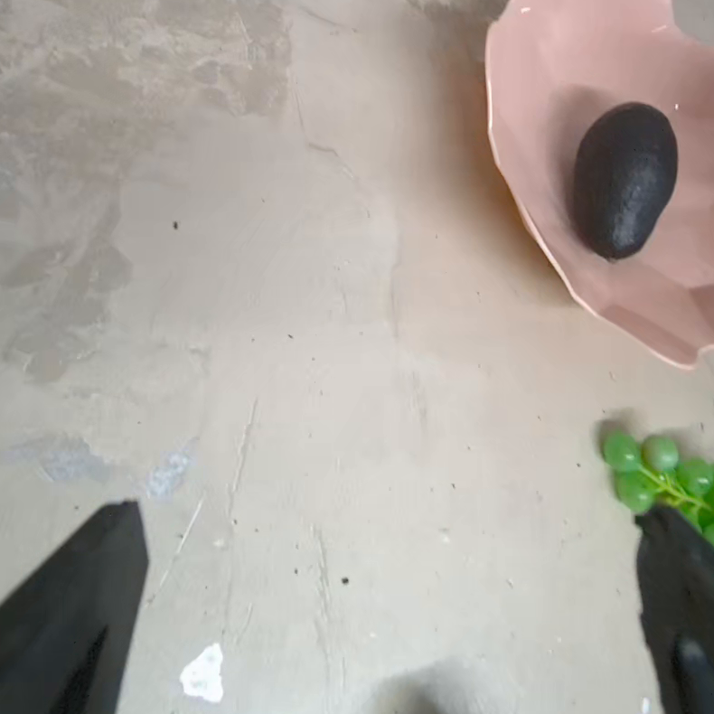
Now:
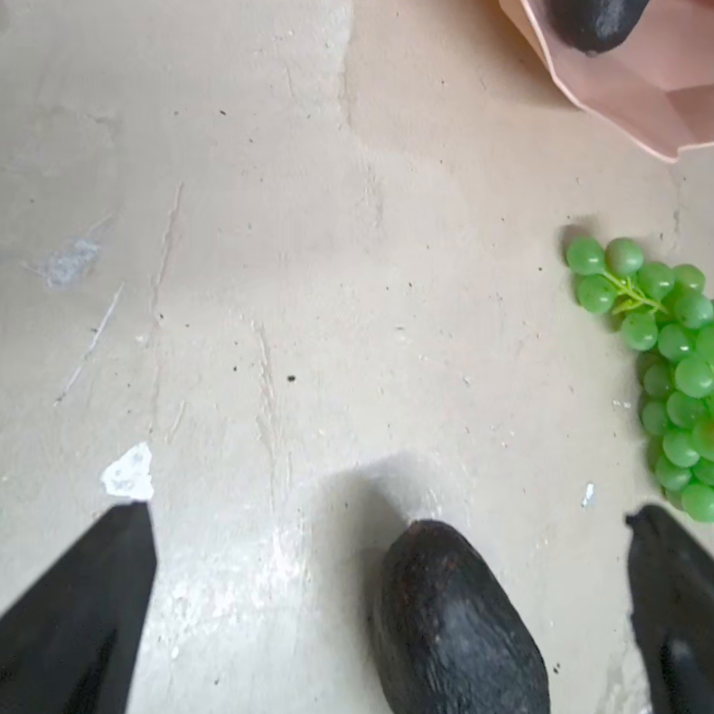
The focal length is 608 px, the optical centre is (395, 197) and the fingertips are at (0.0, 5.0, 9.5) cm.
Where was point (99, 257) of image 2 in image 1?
[188, 469]
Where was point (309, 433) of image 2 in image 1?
[361, 636]
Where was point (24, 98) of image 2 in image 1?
[139, 336]
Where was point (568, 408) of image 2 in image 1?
[615, 612]
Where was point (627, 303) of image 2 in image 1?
[667, 501]
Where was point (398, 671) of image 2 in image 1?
out of view
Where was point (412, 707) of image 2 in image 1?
out of view
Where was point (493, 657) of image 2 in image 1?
out of view
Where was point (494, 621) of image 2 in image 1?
out of view
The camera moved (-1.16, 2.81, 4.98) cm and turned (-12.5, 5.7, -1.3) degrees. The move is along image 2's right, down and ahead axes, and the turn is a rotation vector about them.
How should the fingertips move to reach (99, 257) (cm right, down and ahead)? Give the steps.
Match in image 1: (188, 469)
Lens distortion: small, but non-square pixels can throw off triangulation
Estimated depth ~ 20.7 cm
Right of the camera = (x - centre x) * depth / focal length = (99 - 395) * 20.7 / 608 = -10.1 cm
Down from the camera = (y - centre y) * depth / focal length = (257 - 197) * 20.7 / 608 = 2.0 cm
From the fingertips = (right, down, depth) - fingertips = (-10.1, 2.0, 20.7) - (0.0, 5.0, 9.5) = (-10.1, -3.0, 11.2) cm
If I closed now, would that point be between the fingertips? no
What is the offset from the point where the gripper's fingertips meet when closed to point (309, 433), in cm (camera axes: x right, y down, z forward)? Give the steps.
Match in image 1: (361, 636)
Lens distortion: small, but non-square pixels can throw off triangulation
Estimated depth ~ 23.5 cm
Right of the camera ~ -3.3 cm
Down from the camera ~ 8.6 cm
From the fingertips = (right, down, depth) - fingertips = (-3.3, 8.6, 23.5) - (0.0, 5.0, 9.5) = (-3.3, 3.6, 14.0) cm
If I closed now, would that point be between the fingertips? no
